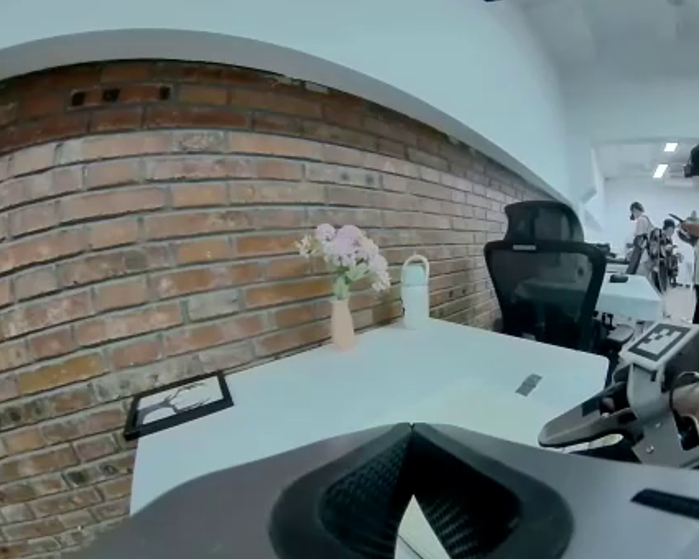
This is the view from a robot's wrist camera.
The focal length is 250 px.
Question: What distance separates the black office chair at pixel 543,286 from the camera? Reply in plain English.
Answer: Estimated at 705 millimetres.

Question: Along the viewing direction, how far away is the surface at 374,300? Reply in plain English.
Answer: The surface at 374,300 sits about 756 millimetres away.

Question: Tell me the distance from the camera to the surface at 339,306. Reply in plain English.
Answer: 598 millimetres from the camera.

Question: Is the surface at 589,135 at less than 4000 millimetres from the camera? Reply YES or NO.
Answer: YES.

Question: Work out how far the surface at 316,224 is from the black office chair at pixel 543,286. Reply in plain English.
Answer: Straight line: 783 millimetres.

